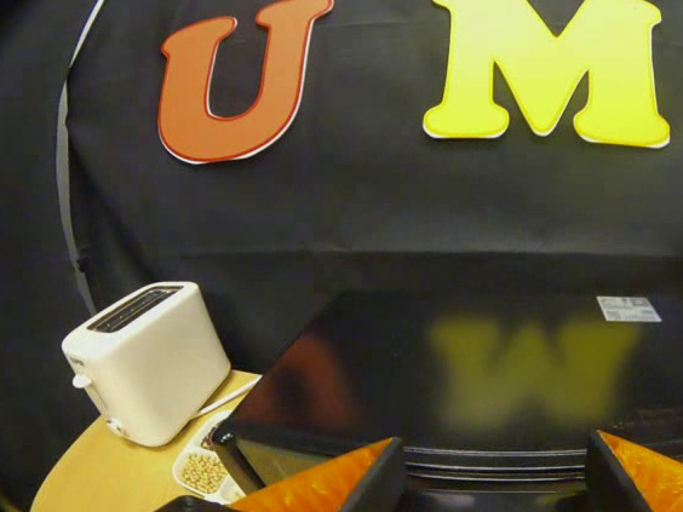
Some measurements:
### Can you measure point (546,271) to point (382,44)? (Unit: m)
Approximately 0.411 meters.

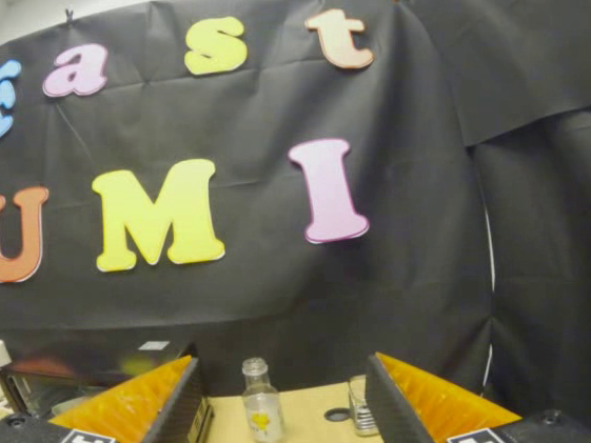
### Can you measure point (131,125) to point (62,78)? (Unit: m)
Approximately 0.360 meters.

